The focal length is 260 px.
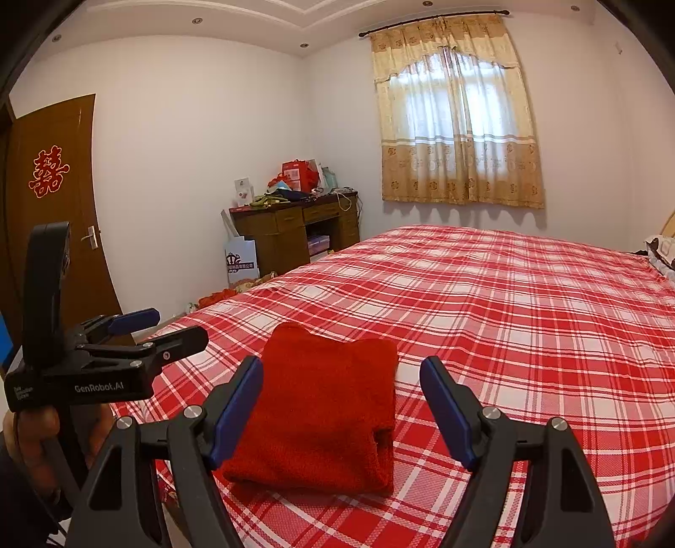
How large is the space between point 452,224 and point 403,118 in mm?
1087

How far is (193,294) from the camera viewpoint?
1.918 meters

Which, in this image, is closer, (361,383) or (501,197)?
(361,383)

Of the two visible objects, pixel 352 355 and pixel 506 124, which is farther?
pixel 506 124

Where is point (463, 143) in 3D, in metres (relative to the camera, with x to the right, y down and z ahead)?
(1.011, -1.207, 1.714)

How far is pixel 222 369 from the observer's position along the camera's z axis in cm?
39.1

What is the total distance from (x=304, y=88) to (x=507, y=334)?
319.1 cm

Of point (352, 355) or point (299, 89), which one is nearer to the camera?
point (352, 355)

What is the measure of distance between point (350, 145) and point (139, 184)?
6.651 ft

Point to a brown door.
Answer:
(51, 202)

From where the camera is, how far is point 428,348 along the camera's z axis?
1.336 ft

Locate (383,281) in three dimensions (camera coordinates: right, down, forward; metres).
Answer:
(0.115, -0.024, 0.684)

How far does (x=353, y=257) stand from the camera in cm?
91.1

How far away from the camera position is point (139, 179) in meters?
1.361

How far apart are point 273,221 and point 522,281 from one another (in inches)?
64.99

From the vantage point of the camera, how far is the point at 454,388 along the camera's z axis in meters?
0.094

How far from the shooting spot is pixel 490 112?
147.1cm

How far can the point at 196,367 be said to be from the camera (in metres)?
0.393
